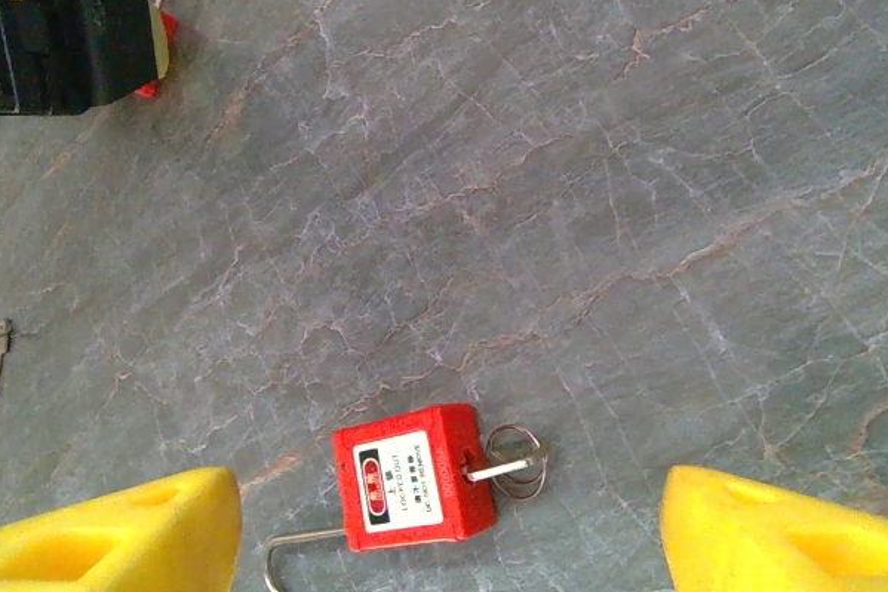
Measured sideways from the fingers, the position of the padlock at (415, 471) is 1 centimeter left.
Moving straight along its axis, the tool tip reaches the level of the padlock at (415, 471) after 6 centimeters.
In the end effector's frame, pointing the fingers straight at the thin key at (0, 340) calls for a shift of 29 centimeters left and 13 centimeters down.
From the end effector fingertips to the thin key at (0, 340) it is 40 centimeters.
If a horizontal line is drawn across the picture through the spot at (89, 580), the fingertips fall above it.
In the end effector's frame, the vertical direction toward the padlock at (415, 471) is down.
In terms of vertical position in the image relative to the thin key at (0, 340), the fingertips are further down.
